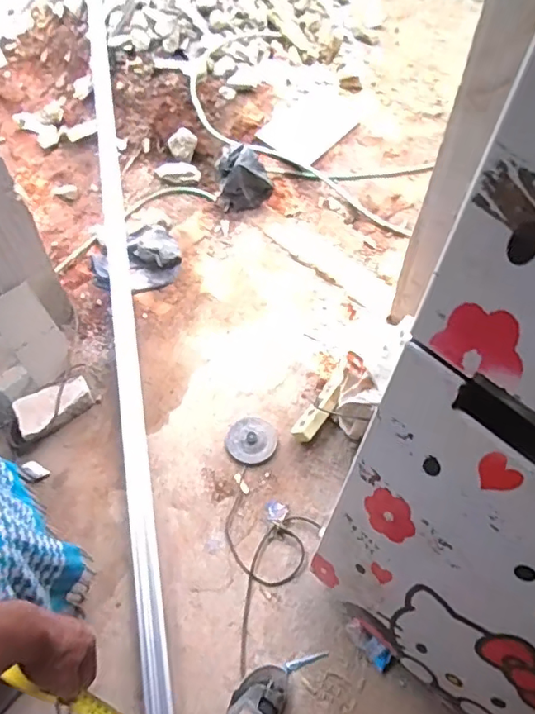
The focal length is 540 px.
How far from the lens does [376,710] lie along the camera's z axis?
3.684 feet

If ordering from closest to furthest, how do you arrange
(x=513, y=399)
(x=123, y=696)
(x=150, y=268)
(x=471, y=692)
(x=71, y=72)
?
(x=513, y=399), (x=471, y=692), (x=123, y=696), (x=150, y=268), (x=71, y=72)

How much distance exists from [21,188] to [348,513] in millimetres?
2032

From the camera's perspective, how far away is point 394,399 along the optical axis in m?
0.626

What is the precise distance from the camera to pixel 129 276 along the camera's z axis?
1705 mm

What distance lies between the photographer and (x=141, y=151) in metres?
2.294

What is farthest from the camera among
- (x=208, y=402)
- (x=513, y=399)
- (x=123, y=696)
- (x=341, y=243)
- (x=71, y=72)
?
(x=71, y=72)

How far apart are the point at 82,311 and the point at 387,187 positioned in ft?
4.127

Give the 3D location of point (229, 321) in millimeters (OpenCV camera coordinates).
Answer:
(-119, -114, 1704)

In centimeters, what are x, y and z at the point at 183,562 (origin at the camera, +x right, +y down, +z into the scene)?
(-20.4, 50.0, 130.9)

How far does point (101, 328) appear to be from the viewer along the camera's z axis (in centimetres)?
164.0

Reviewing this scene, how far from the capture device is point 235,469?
56.32 inches

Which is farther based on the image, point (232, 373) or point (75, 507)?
point (232, 373)

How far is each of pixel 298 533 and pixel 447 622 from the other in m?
0.528

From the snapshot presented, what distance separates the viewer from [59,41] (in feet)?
8.027

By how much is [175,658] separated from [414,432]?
2.916 ft

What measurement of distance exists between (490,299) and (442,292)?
4.5 cm

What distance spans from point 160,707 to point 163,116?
2.068 meters

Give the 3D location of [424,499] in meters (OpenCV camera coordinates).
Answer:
(0.203, 0.184, 0.695)

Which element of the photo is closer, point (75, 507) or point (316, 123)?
point (75, 507)

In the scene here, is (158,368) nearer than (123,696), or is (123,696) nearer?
(123,696)

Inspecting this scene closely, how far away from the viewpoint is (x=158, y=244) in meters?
1.710

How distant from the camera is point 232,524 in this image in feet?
4.429
